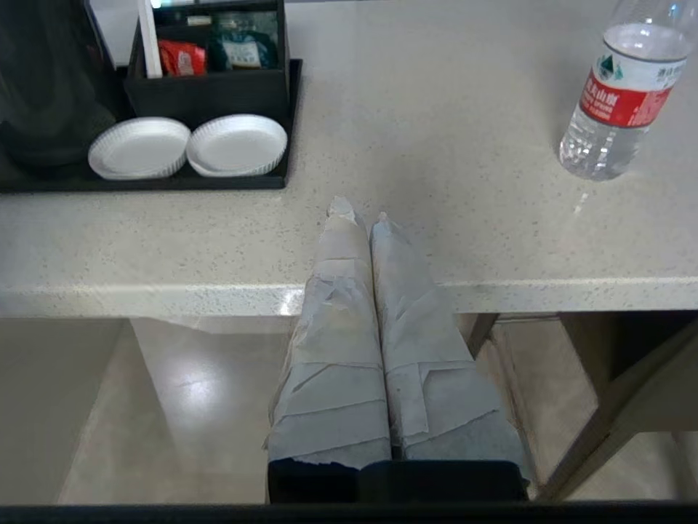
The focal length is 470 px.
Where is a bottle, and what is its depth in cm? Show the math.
Position in the image: (649, 37)
Edge pixels: (594, 62), (666, 98)
Span in pixels = √((666 − 594)² + (98 − 62)²) = 80 px
Actual span ≈ 6.3 cm
Distance = focal length × actual span / span in pixels = 470 × 6.3 / 80 = 37.0 cm
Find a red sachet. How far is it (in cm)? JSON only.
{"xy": [181, 53], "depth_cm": 49.9}
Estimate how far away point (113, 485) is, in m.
1.084
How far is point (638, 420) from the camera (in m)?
0.602
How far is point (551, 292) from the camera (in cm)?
37.2
